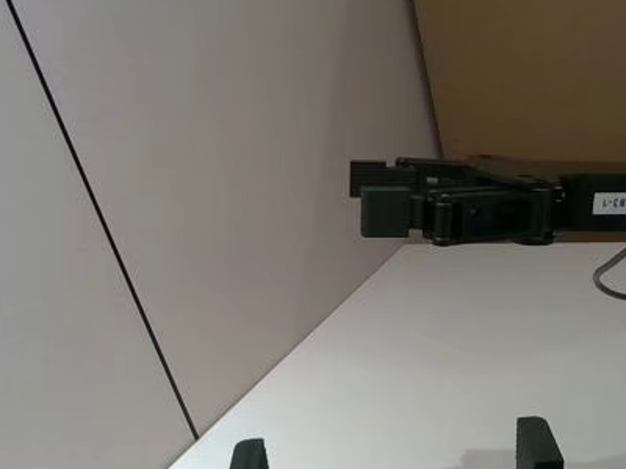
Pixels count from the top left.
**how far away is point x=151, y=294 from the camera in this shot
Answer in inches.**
~22.1 inches

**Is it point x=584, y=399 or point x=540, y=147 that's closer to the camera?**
point x=584, y=399

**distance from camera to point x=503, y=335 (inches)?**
~25.2 inches

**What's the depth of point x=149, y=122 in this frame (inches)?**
~22.0 inches

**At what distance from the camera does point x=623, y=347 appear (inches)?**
~22.4 inches

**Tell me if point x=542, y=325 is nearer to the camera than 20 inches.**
no

